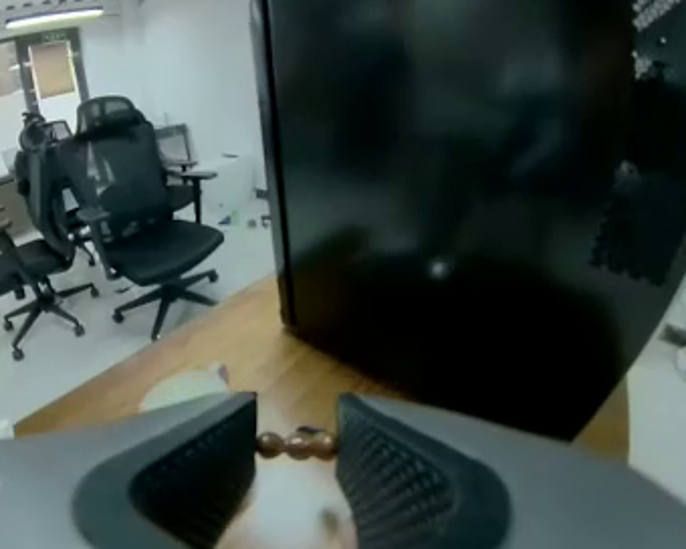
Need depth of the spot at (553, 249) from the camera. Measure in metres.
0.192 m
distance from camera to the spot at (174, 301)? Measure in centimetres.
155.1 cm
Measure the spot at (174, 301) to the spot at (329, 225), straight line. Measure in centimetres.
158.3 cm
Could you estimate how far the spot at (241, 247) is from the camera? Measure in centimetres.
216.5 cm
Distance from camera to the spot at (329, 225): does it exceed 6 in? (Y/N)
Y
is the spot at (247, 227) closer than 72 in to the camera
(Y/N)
N
